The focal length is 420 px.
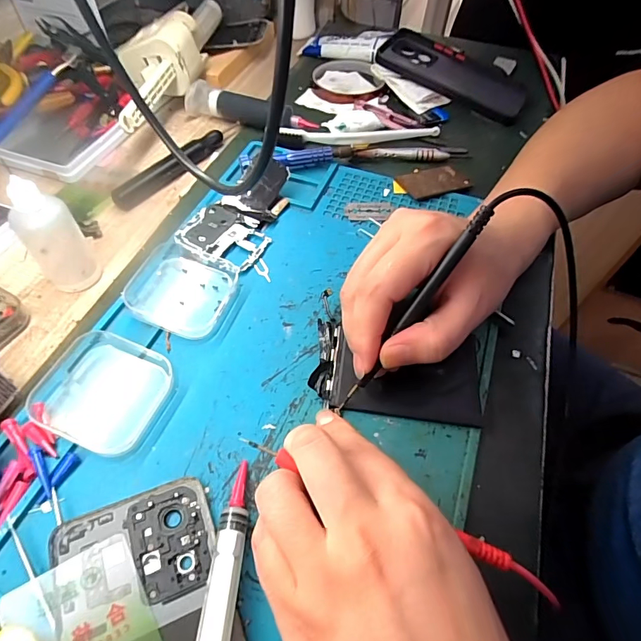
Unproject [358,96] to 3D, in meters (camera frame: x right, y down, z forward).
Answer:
(0.040, -0.236, 0.446)

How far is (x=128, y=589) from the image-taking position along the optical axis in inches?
7.23

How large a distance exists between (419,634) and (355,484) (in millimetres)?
52

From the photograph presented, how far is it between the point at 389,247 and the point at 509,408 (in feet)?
0.41

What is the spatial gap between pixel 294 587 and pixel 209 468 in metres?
0.09

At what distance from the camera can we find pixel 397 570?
0.481 feet

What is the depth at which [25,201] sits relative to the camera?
247 millimetres

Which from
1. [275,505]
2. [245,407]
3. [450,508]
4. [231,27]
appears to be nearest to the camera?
[275,505]

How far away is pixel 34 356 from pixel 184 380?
0.10 m

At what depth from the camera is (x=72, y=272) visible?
0.28 meters

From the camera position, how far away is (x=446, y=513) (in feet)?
0.70

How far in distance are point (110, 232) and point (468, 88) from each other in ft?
1.28

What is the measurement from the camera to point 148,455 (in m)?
0.23

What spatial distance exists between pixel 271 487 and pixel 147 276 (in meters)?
0.19

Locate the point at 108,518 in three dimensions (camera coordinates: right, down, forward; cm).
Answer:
(-10.4, 9.7, 19.9)

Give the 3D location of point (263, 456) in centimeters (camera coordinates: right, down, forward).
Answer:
(-3.2, 7.6, 22.9)

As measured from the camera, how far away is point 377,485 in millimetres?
173

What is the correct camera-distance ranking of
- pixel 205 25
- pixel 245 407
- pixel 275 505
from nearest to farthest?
pixel 275 505, pixel 245 407, pixel 205 25

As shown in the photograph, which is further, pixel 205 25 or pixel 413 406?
pixel 205 25

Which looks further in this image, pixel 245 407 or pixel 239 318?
pixel 239 318

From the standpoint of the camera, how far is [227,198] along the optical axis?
335mm

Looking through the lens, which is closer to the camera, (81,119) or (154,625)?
(154,625)

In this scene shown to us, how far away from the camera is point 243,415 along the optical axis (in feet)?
0.80
